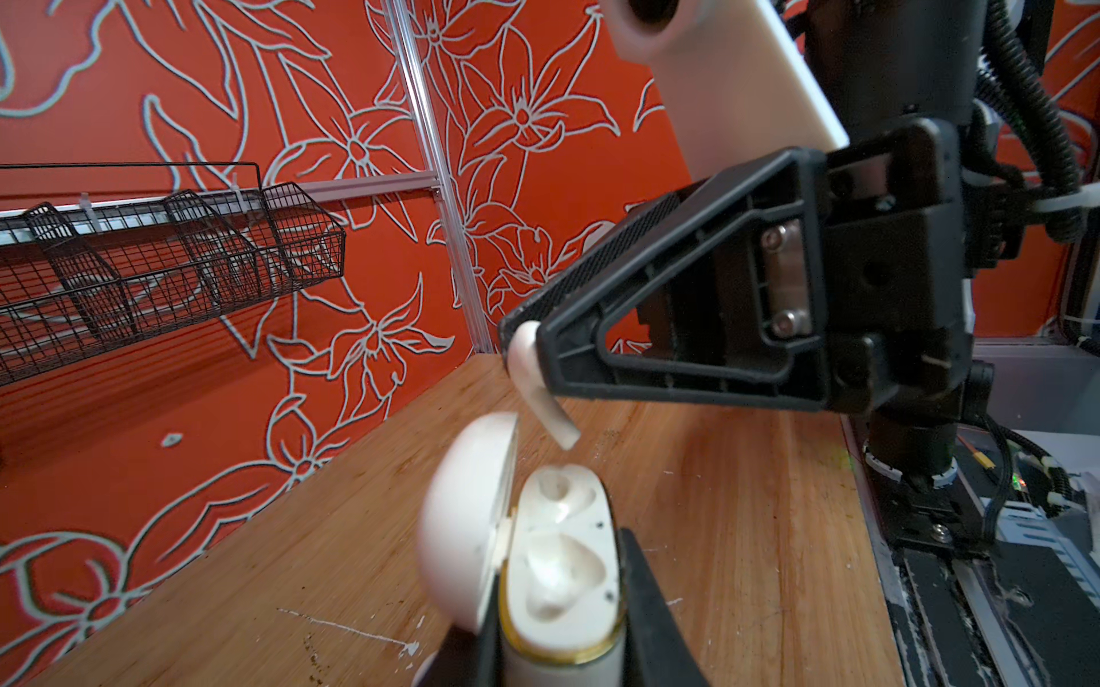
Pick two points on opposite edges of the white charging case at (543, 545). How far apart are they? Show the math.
Actual size ≈ 3.7 cm
Opposite edges: (427, 493), (619, 580)
Apparent size = sqrt((619 - 427)^2 + (580 - 493)^2) = 211 px
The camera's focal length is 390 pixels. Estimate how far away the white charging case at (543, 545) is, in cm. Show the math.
Distance from the camera = focal length * actual size / apparent size = 390 * 3.7 / 211 = 6.8 cm
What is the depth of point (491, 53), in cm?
74.1
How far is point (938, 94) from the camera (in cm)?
13.7
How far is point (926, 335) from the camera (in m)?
0.096
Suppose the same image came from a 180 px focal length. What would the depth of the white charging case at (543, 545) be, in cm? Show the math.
Distance from the camera = focal length * actual size / apparent size = 180 * 3.7 / 211 = 3.2 cm
